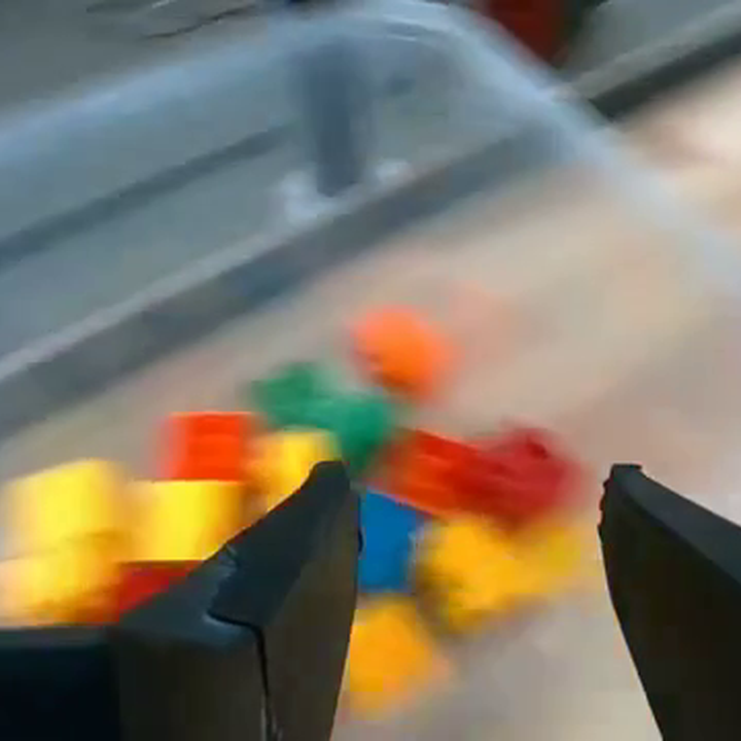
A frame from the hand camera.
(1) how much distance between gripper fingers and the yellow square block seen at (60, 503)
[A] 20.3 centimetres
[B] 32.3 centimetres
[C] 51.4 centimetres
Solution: [A]
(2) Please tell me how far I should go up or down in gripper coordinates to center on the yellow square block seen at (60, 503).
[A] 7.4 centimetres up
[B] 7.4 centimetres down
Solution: [B]
